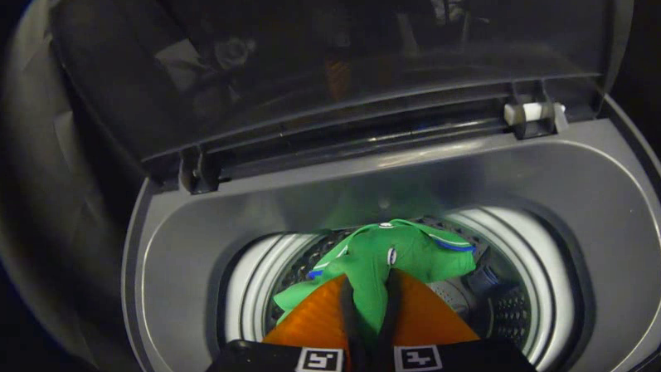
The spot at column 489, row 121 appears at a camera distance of 126 millimeters.
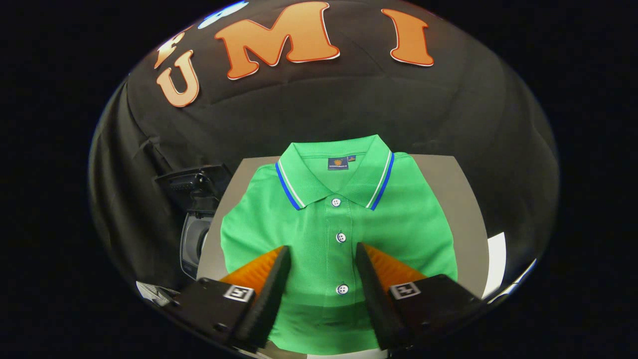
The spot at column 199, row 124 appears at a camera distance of 509 millimeters.
